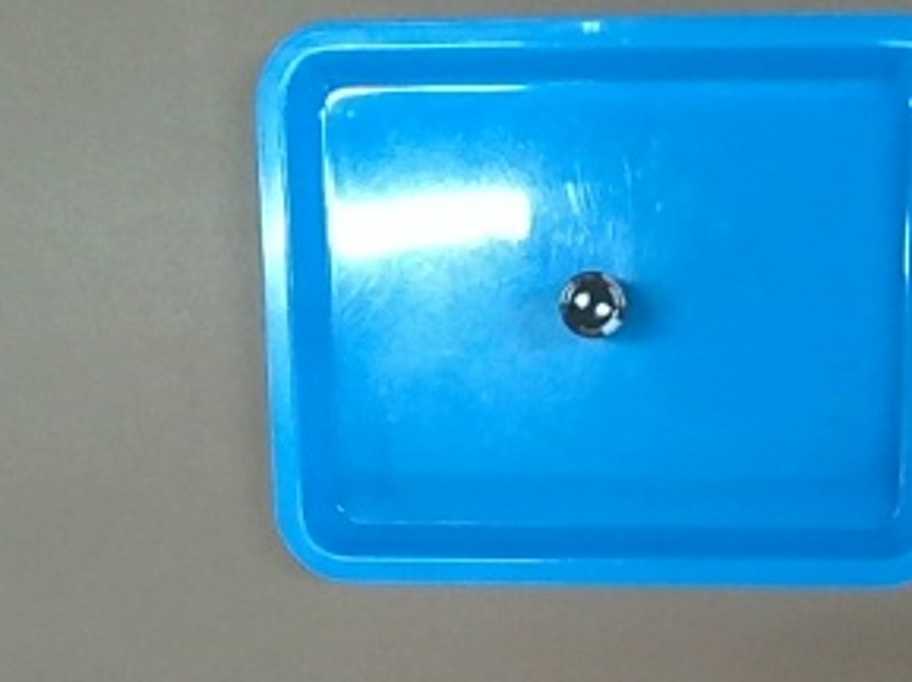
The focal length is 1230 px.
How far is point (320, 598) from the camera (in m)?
0.634
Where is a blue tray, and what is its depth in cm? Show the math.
Position in the image: (620, 547)
Edges: (618, 20), (618, 582)
Apparent size = 582 - 20 = 562 px
True size: about 26.2 cm
Distance = focal length * true size / apparent size = 1230 * 26.2 / 562 = 57.3 cm
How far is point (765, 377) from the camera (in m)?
0.605
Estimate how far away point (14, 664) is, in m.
0.647
